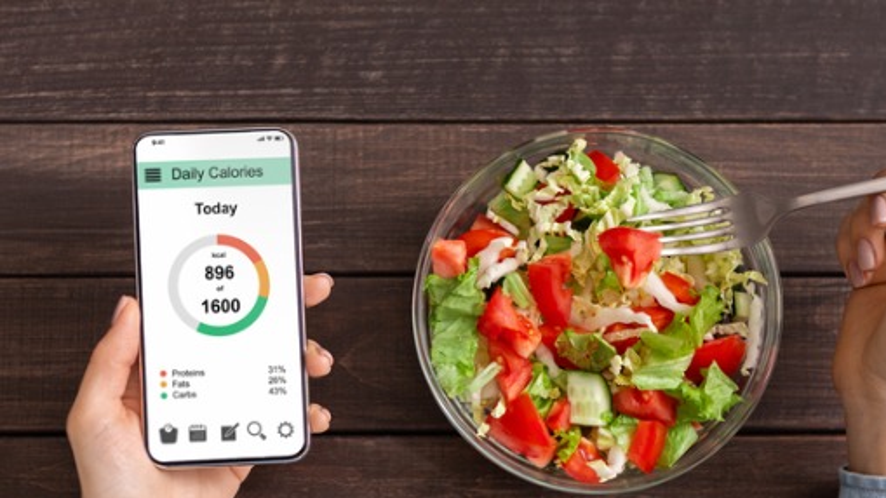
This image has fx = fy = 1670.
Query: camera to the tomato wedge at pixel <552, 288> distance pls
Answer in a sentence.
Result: Its depth is about 0.774 meters.
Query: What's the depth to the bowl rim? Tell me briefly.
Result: About 0.799 meters.
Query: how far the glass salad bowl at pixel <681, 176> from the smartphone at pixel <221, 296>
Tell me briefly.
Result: Straight line: 0.231 meters.
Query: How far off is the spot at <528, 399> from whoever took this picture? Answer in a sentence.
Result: I'd say 0.780 meters.
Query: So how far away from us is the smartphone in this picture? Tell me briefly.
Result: 0.755 meters from the camera.
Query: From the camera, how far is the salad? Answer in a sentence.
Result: That's 0.782 meters.
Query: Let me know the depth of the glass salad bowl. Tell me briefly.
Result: 0.818 meters or so.
